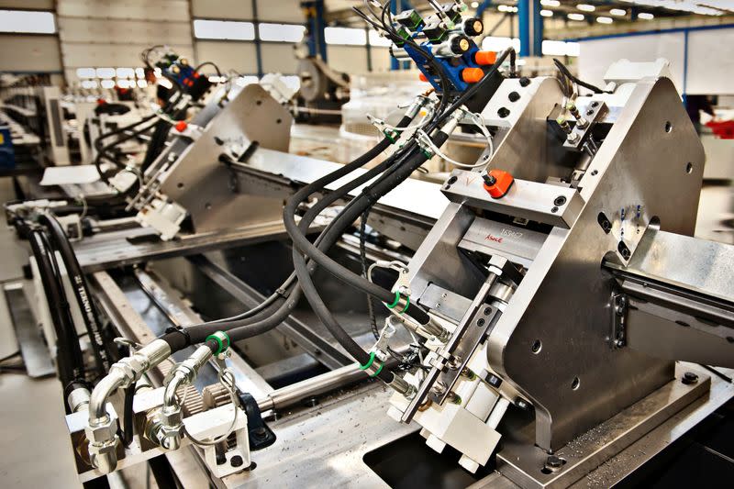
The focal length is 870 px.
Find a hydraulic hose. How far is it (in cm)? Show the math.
Position in the image: (275, 300)
Edge pixels: (174, 350), (418, 107)
Apparent size = √((418 - 174)² + (350 - 107)²) = 344 px
Actual size ≈ 61.8 cm
Depth = focal length × actual size / apparent size = 870 × 61.8 / 344 = 156.3 cm
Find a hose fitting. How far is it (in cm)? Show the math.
Position in the image: (103, 393)
Edge pixels: (90, 461), (156, 339)
Apparent size = √((156 - 90)² + (461 - 339)²) = 139 px
Actual size ≈ 21.2 cm
Depth = focal length × actual size / apparent size = 870 × 21.2 / 139 = 132.7 cm
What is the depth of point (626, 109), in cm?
153.2
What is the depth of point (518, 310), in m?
1.432
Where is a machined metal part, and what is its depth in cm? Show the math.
Position in the image: (586, 274)
Edge pixels: (537, 442), (669, 82)
Apparent size = √((669 - 537)² + (442 - 82)²) = 383 px
Actual size ≈ 67.6 cm
Depth = focal length × actual size / apparent size = 870 × 67.6 / 383 = 153.6 cm
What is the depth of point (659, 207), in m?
1.622
